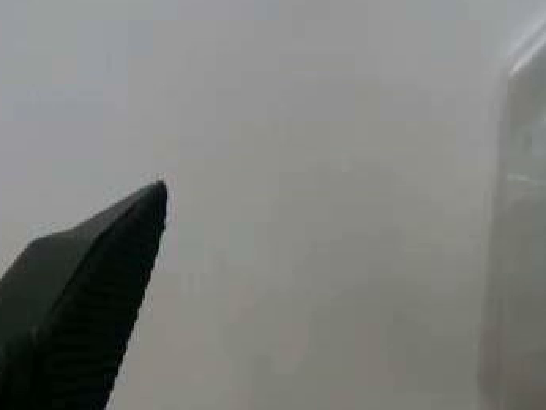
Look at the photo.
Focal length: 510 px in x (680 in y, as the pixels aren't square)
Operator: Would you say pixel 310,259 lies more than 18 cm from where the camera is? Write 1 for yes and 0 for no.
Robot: 1
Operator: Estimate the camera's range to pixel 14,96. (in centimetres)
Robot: 43.2 cm
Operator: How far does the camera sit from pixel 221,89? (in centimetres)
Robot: 42.5 cm
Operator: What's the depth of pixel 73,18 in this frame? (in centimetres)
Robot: 41.9 cm
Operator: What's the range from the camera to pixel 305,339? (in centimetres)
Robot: 46.4 cm
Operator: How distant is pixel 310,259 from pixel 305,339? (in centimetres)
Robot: 5.7 cm
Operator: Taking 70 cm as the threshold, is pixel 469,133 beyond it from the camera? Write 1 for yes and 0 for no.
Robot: 0
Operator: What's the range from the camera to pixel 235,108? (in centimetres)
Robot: 42.8 cm
